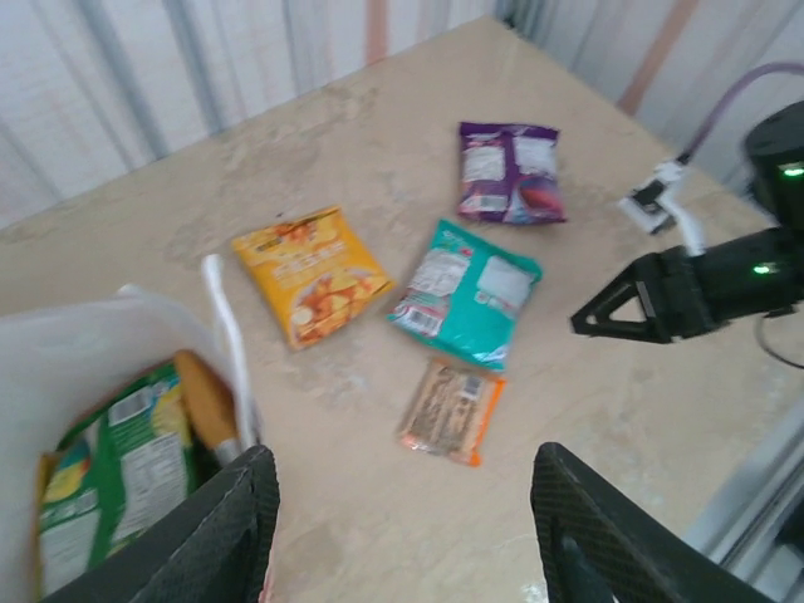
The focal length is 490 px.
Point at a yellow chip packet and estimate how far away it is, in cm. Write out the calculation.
Location: (310, 266)
Edge pixels: (265, 296), (360, 240)
Span in pixels = sqrt((360 - 265)^2 + (296 - 240)^2) = 110 px
Actual span: about 12.7 cm
Distance = focal length * actual span / span in pixels = 490 * 12.7 / 110 = 56.6 cm
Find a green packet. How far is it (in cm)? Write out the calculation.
Location: (470, 288)
Edge pixels: (415, 273), (516, 318)
Span in pixels = sqrt((516 - 415)^2 + (318 - 273)^2) = 111 px
Actual span: about 11.9 cm
Distance = focal length * actual span / span in pixels = 490 * 11.9 / 111 = 52.5 cm
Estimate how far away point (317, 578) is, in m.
0.42
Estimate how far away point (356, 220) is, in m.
0.60
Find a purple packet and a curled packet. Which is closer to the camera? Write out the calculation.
Purple packet: pixel (509, 185), depth: about 60.3 cm
Curled packet: pixel (445, 423), depth: about 47.3 cm
Depths: 47.3 < 60.3
Closer to the camera: curled packet
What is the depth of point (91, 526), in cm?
32.7
